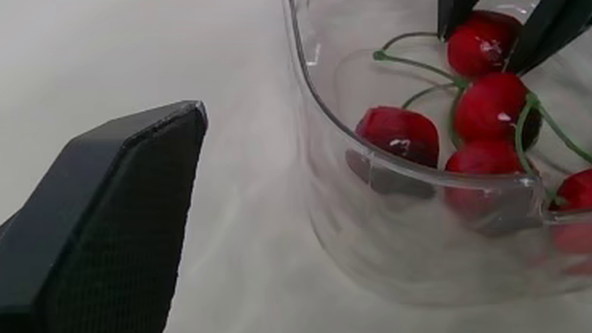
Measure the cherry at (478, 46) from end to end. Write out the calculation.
True size: about 2.8 cm
Edges: (464, 75), (495, 13)
Size in the image = sqrt((495 - 464)^2 + (75 - 13)^2) = 69 px
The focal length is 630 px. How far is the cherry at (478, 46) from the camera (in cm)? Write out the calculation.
Depth = focal length * true size / size in the image = 630 * 2.8 / 69 = 25.6 cm
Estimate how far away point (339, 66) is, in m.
0.242
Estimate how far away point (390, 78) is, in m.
0.241
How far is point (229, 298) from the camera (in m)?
0.177
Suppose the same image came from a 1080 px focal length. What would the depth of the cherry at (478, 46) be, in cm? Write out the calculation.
Depth = focal length * true size / size in the image = 1080 * 2.8 / 69 = 43.8 cm
